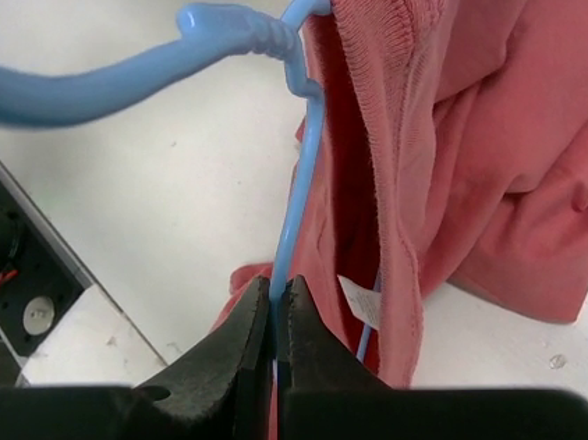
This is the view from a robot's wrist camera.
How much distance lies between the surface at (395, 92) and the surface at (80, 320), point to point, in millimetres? 359
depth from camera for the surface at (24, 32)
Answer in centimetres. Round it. 55
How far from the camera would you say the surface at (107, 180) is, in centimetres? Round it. 45
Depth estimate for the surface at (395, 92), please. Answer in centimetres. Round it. 13
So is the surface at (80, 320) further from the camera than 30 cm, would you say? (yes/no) yes
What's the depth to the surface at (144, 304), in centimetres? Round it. 40
